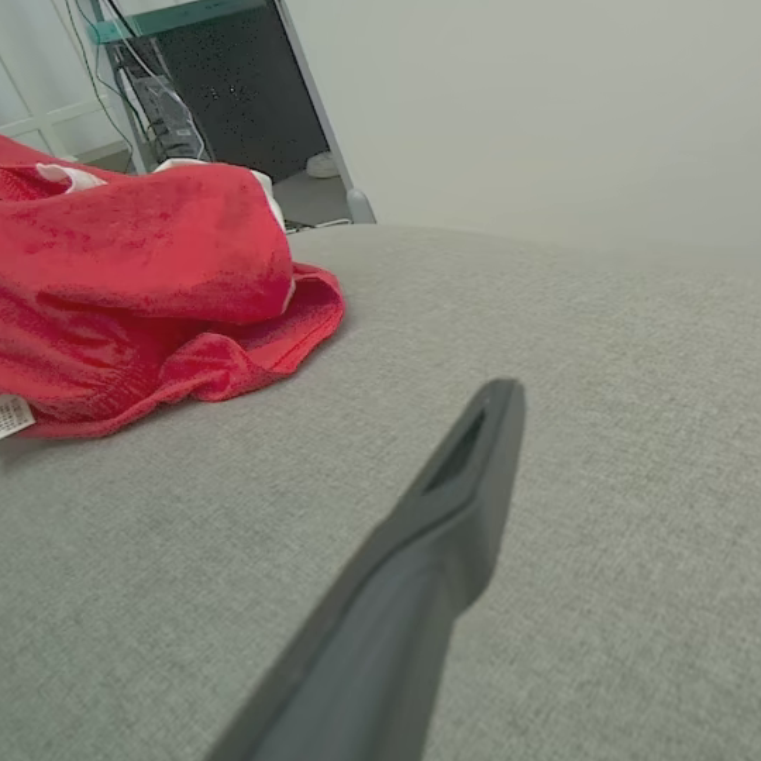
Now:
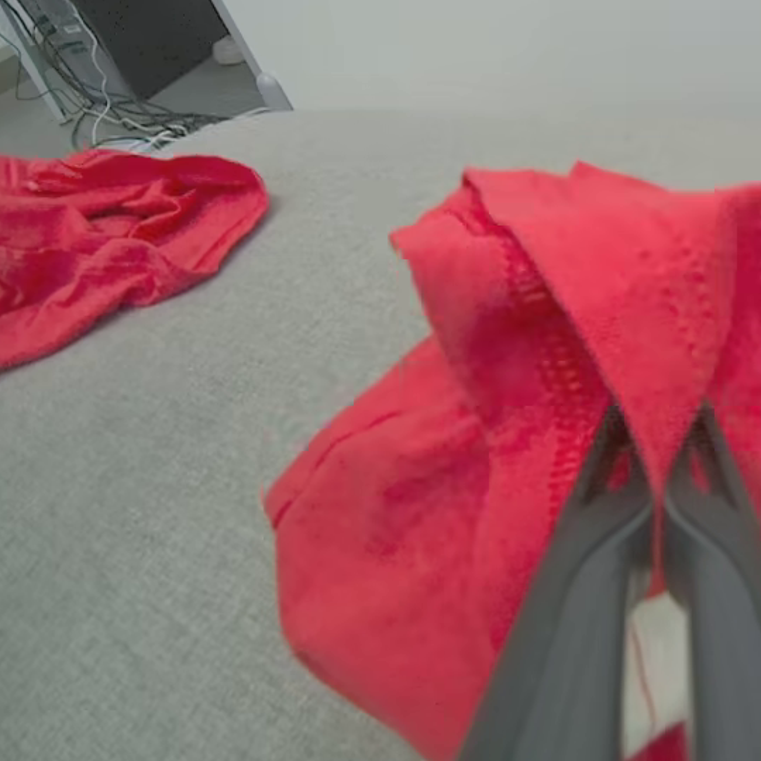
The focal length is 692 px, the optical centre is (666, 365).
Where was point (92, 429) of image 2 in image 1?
[138, 528]
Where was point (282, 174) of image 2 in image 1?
[368, 282]
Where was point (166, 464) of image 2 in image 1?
[211, 580]
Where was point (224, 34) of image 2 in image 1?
[324, 150]
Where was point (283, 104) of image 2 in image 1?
[368, 218]
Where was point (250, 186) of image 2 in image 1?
[332, 291]
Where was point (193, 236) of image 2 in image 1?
[275, 334]
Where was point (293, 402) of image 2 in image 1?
[359, 525]
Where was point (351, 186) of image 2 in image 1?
[439, 301]
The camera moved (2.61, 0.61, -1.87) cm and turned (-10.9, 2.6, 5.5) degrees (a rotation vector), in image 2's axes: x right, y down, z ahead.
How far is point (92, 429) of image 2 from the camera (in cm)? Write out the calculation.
Match in image 1: (138, 528)
Lens distortion: too large to triangulate
Depth by eye ~ 26.2 cm
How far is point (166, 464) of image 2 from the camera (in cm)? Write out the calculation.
Match in image 1: (211, 580)
Lens distortion: too large to triangulate
Depth by eye ~ 23.8 cm
